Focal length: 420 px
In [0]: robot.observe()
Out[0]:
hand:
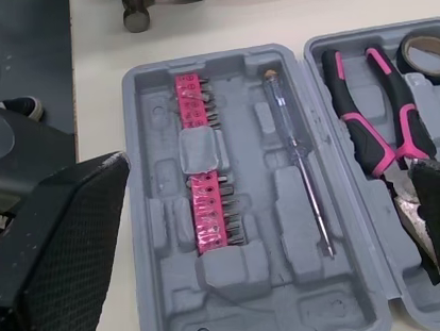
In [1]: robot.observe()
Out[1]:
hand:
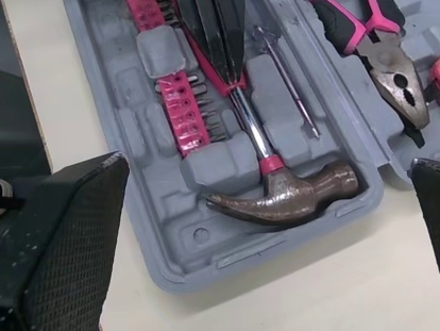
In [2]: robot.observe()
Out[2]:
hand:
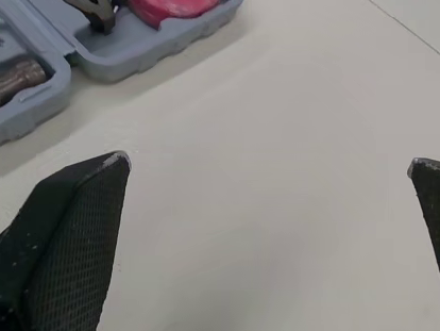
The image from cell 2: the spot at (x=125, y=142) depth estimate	212 mm
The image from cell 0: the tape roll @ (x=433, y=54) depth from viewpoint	291 mm
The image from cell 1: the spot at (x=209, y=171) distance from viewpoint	211 mm
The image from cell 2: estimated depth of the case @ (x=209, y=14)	250 mm
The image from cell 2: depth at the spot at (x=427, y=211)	94 mm
